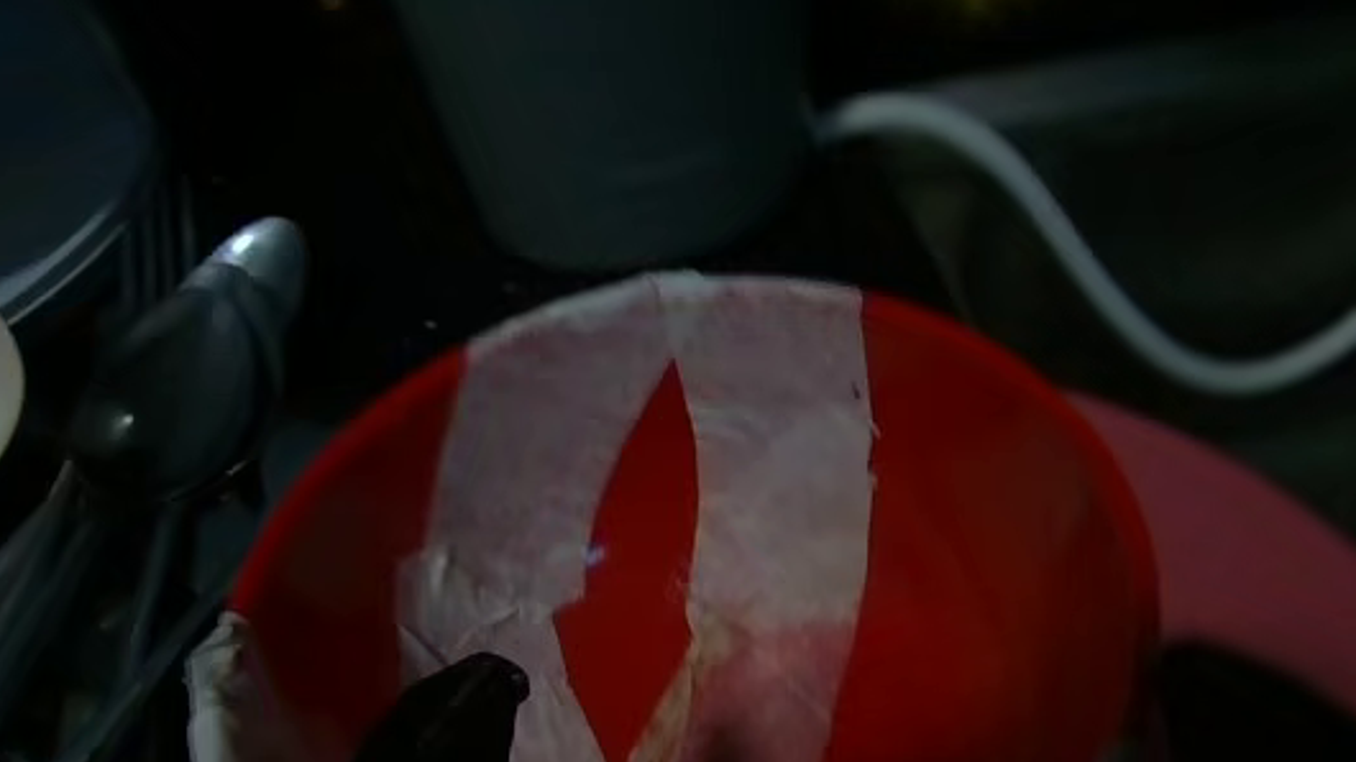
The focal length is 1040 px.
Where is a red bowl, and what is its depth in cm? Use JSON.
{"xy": [809, 566], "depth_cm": 19.7}
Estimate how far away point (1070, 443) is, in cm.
13.9
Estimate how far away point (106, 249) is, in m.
0.324
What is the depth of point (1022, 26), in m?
0.394
